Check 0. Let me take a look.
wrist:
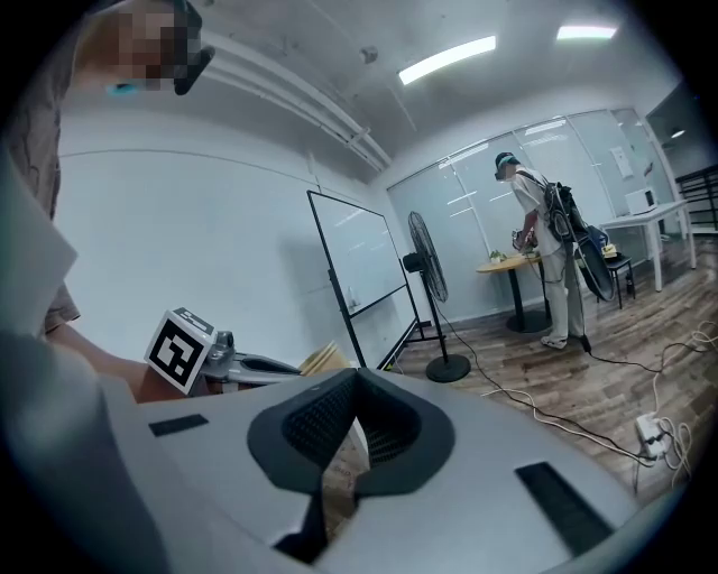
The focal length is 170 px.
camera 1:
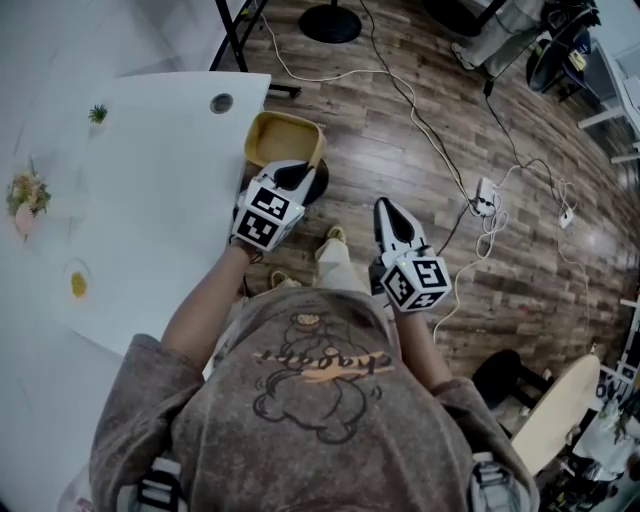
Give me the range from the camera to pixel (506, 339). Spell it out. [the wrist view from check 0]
One hundred thirty-nine centimetres.
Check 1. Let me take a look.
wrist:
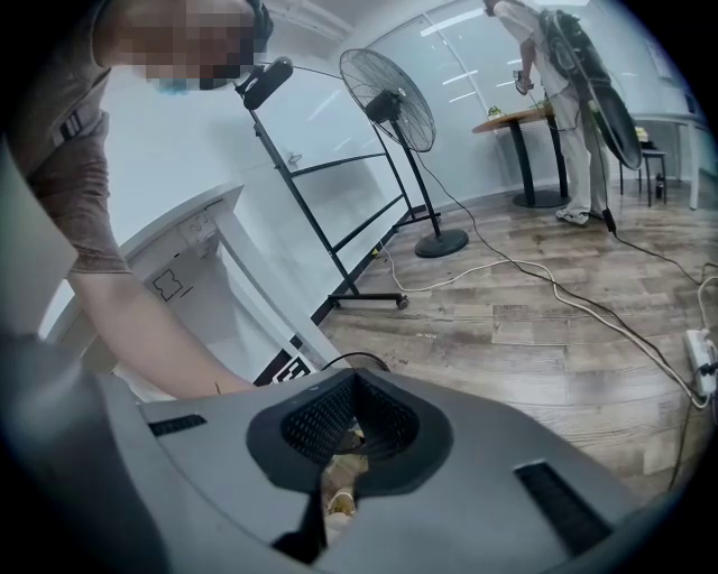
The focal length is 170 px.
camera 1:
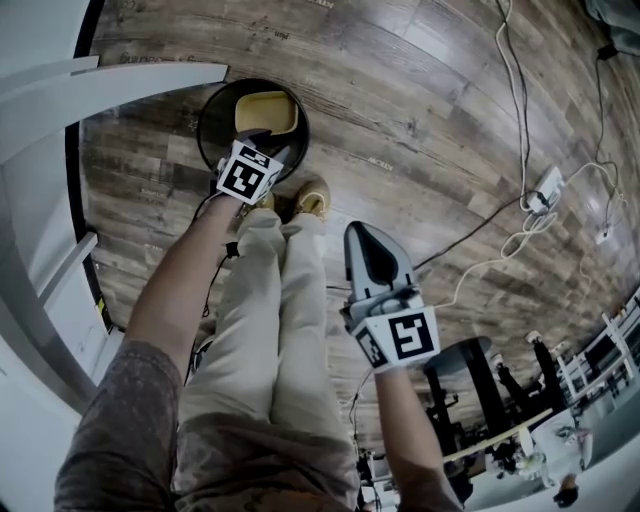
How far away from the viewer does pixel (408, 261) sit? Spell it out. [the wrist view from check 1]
One hundred twenty-five centimetres.
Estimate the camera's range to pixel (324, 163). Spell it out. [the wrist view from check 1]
Eighty-seven centimetres.
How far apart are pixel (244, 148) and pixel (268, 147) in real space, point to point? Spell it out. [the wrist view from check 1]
Thirty-eight centimetres.
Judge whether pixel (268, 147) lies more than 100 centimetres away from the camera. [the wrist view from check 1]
Nope.
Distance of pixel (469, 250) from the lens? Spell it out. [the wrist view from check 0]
Two hundred eighteen centimetres.
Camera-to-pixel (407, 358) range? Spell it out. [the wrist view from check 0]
One hundred eighty-eight centimetres.
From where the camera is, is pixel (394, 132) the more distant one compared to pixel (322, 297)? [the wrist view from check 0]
Yep.
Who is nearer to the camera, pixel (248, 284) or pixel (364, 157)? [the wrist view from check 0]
Pixel (248, 284).
